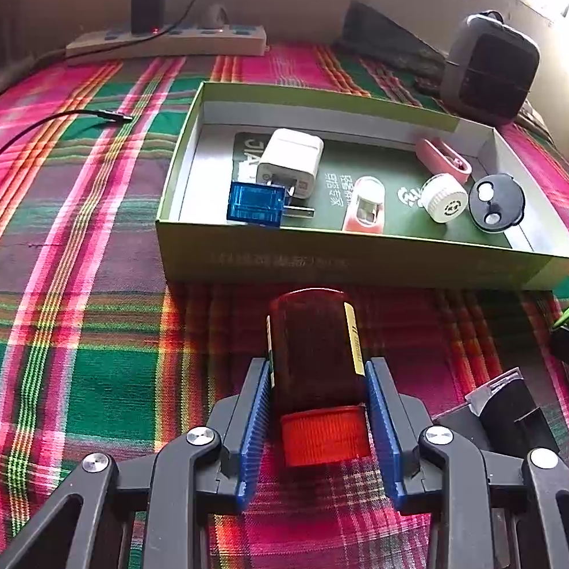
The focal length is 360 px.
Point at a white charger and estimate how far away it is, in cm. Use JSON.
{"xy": [288, 163], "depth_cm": 18.9}
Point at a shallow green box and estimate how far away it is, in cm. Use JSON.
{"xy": [202, 246], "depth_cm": 13.7}
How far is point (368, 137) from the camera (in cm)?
26.0
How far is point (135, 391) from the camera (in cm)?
11.9
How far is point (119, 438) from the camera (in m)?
0.106
